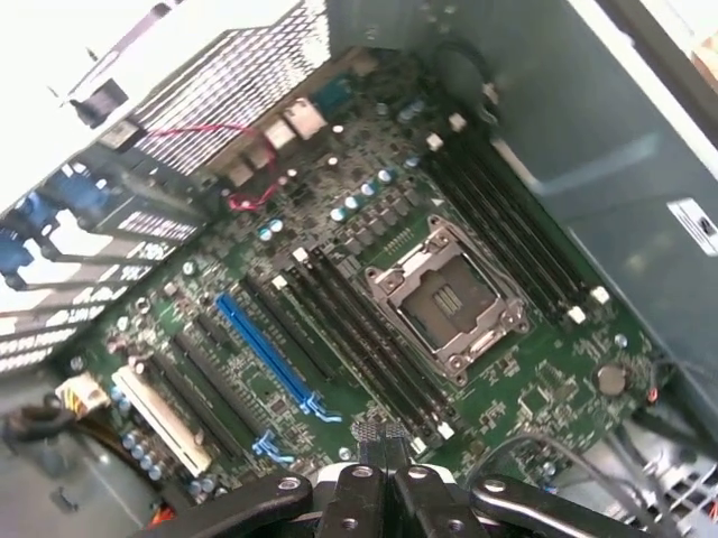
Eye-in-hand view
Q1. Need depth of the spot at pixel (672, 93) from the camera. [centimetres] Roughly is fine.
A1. Somewhere near 15 centimetres.

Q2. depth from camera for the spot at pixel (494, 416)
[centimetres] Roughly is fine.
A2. Around 30 centimetres.

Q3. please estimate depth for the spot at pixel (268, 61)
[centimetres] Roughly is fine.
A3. Its depth is about 22 centimetres.

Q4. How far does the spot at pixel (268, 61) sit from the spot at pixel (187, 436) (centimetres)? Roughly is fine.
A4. It comes to 24 centimetres.

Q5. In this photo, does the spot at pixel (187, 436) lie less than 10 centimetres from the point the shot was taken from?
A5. nope

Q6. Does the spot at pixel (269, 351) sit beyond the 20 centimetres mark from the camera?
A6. yep

